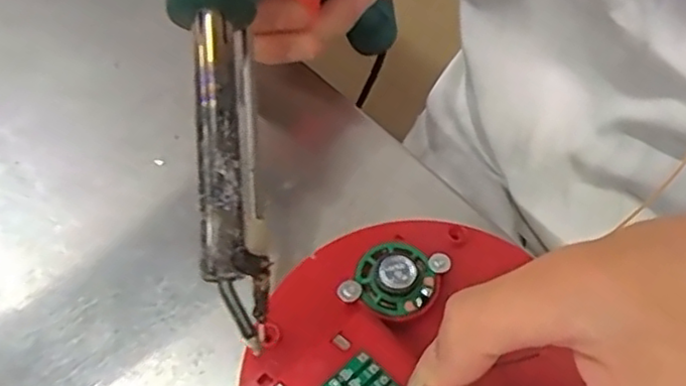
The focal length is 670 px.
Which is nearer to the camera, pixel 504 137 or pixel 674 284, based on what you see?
pixel 674 284

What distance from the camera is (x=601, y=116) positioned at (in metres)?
0.33

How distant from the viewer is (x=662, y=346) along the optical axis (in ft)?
0.49

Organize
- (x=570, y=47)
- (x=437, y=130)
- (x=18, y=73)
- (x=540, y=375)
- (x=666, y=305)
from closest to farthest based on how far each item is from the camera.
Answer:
(x=666, y=305), (x=540, y=375), (x=18, y=73), (x=570, y=47), (x=437, y=130)

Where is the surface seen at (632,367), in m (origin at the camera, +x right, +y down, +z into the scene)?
(0.067, 0.040, 0.150)

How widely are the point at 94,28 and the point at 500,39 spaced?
8.33 inches

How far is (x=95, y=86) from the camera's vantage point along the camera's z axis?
30.0cm

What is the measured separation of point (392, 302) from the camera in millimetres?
233

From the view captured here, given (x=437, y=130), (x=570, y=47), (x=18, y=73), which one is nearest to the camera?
(x=18, y=73)

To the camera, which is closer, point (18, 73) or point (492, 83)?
point (18, 73)

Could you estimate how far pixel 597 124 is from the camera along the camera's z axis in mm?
335

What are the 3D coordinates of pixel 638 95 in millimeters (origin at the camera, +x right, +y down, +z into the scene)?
(143, -47, 309)

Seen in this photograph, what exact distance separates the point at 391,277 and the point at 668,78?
0.16 m

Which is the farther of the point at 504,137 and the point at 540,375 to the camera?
the point at 504,137

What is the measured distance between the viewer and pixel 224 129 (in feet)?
0.66

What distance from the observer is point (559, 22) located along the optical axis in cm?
34.9

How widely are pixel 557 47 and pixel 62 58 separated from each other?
0.24m

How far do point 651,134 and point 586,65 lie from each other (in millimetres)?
53

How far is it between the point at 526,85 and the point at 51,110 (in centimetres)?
23.4

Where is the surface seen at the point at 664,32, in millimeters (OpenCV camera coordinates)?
(144, -72, 285)

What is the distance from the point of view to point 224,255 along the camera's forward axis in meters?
0.19

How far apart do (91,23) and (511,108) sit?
21.7 centimetres

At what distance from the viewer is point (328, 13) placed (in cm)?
28.0
